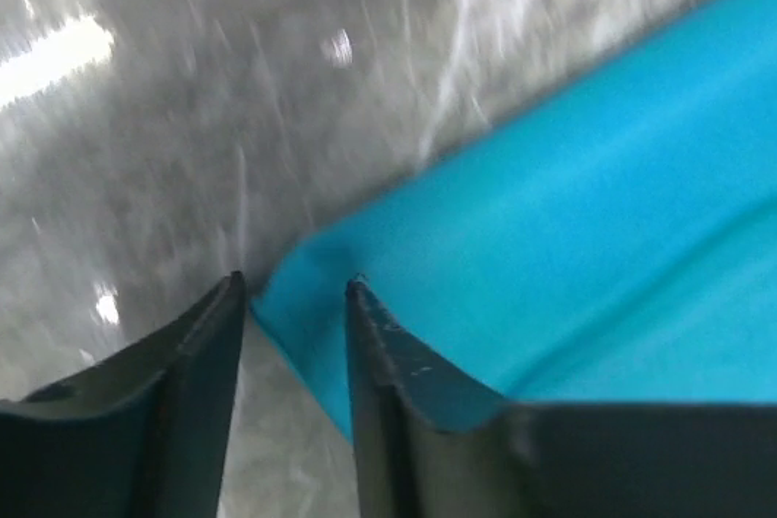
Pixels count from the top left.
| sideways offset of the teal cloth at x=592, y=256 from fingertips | Right: 9 cm. |
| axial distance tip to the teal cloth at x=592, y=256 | 2 cm. |
